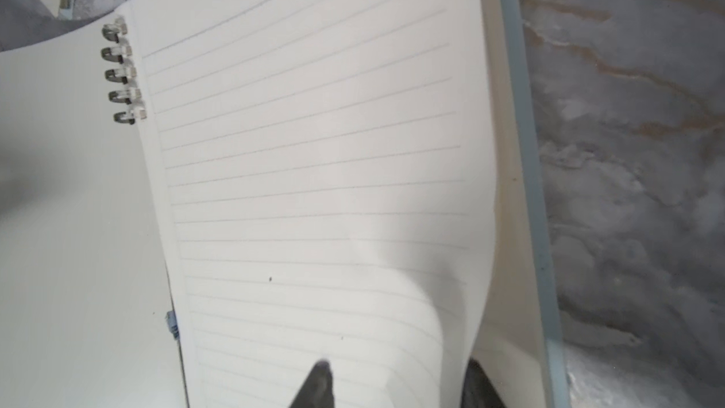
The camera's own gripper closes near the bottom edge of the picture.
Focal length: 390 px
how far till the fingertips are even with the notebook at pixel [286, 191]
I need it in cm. It's 6.1 centimeters.
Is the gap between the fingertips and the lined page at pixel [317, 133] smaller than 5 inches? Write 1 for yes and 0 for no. 1
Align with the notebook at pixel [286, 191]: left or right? Pretty sure it's left.
